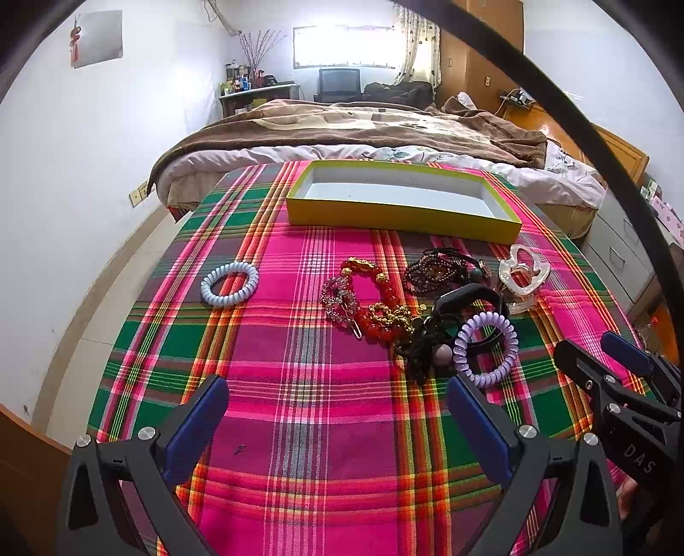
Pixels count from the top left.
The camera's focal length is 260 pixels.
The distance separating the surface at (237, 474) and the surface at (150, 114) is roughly 194.0 cm.
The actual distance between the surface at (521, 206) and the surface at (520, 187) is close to 49.9 cm.
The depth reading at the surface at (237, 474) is 11.9 cm.
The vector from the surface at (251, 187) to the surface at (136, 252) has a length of 127.4 cm.
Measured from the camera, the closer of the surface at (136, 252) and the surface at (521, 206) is the surface at (521, 206).
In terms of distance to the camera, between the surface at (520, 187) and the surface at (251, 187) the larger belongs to the surface at (520, 187).
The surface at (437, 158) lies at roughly 67.0 cm from the camera.
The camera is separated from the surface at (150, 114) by 102.5 cm.
